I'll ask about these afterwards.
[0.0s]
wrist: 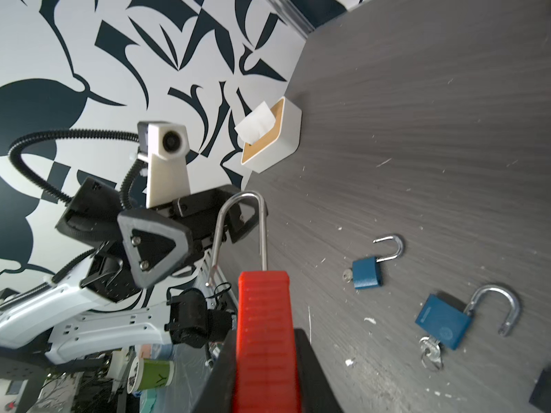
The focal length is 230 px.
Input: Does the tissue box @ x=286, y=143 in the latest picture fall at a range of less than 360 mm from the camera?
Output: no
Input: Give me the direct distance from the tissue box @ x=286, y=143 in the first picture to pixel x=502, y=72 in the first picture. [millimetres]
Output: 354
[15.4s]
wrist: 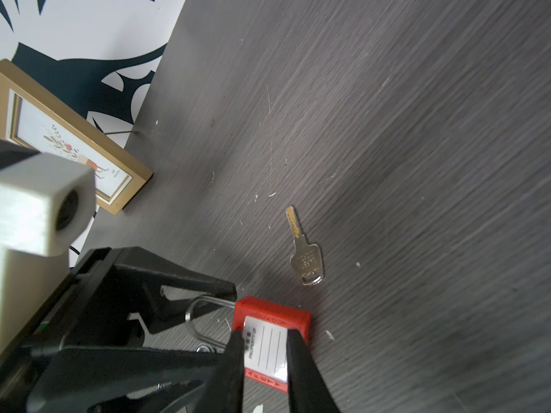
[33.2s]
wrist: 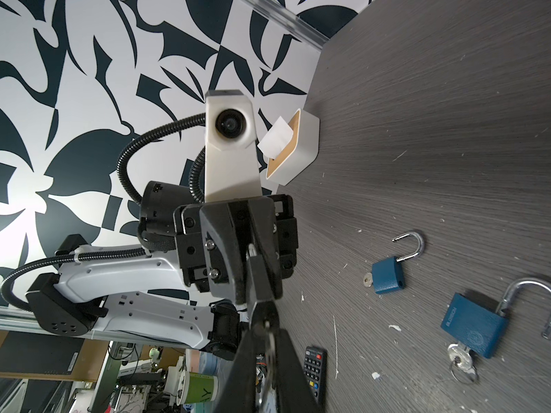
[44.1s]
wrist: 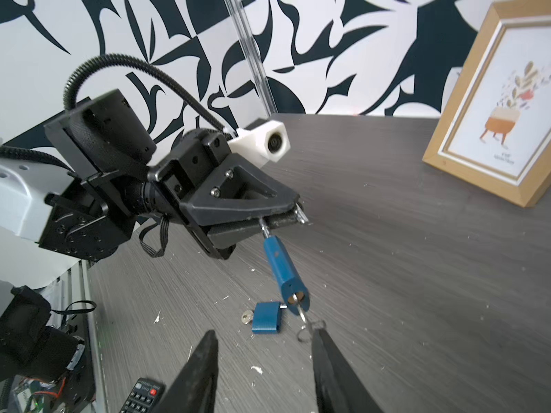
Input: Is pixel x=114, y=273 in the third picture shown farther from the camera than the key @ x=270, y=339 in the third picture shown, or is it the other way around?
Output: pixel x=114, y=273 in the third picture shown
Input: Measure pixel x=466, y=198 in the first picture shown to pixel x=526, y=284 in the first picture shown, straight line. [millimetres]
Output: 91
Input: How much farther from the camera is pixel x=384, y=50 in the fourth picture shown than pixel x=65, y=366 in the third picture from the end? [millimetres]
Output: 416
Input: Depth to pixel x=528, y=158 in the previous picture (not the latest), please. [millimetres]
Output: 212
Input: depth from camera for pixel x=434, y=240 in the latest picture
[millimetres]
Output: 305
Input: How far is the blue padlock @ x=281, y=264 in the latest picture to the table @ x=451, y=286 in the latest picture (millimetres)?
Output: 241
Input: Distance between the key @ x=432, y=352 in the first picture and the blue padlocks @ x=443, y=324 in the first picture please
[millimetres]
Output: 32
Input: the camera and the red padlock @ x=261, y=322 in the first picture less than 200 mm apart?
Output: yes
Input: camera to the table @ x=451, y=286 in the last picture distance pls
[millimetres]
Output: 263
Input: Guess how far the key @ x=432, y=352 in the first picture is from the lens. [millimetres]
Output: 242
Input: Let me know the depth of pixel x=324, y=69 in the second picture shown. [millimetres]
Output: 168
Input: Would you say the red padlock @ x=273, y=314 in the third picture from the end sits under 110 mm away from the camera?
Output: no
